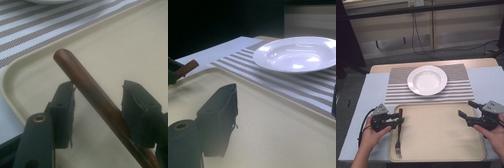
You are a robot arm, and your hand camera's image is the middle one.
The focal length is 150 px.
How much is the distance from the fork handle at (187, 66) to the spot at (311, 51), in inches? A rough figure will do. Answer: 11 inches
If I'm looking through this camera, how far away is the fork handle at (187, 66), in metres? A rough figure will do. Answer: 0.32 metres
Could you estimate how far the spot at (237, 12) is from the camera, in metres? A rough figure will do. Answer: 1.01 metres
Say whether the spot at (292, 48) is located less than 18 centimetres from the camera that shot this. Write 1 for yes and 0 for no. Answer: 0
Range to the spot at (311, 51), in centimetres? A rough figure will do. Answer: 37 centimetres
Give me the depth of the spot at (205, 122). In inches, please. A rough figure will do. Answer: 3 inches
